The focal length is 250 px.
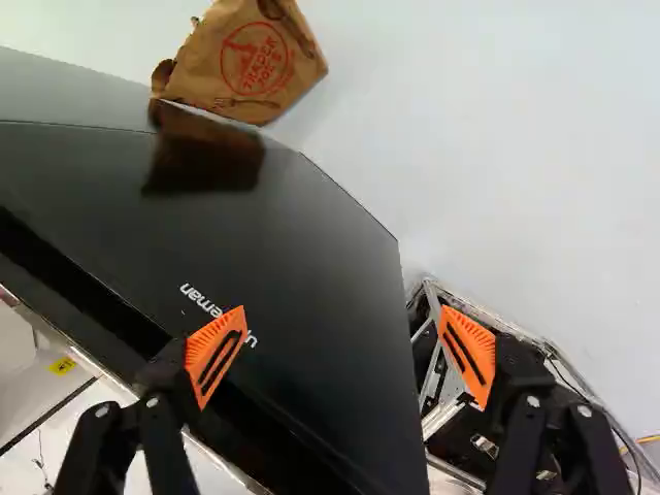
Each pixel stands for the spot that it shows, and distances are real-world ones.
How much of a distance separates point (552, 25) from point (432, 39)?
0.32 metres

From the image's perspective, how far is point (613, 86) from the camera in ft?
2.13

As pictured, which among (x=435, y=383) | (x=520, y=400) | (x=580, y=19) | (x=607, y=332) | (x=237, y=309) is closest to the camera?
(x=520, y=400)

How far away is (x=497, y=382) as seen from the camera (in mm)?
114

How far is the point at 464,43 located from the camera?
2.229 feet

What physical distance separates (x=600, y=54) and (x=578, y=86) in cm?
9.3

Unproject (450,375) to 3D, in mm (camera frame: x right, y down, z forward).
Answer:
(204, 217, 455)

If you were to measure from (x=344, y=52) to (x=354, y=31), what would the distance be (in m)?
0.06

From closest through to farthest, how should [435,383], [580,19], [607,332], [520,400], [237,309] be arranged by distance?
[520,400] → [237,309] → [435,383] → [580,19] → [607,332]

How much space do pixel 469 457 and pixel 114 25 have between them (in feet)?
5.45

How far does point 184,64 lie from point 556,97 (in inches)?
38.26

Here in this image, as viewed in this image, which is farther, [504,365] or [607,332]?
[607,332]

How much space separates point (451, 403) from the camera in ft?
1.38

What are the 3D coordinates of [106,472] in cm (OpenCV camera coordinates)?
(-8.5, 7.8, 8.5)

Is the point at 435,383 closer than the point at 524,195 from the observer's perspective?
Yes

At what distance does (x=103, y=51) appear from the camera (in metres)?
0.86

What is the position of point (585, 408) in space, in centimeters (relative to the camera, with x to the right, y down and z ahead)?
(10.1, 6.2, 9.8)

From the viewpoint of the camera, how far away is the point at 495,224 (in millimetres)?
820

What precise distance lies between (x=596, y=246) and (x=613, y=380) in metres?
0.56

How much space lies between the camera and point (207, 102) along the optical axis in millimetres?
635

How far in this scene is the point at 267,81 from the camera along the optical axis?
2.252 feet

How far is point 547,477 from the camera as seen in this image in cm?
45.8

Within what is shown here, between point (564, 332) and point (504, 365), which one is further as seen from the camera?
point (564, 332)
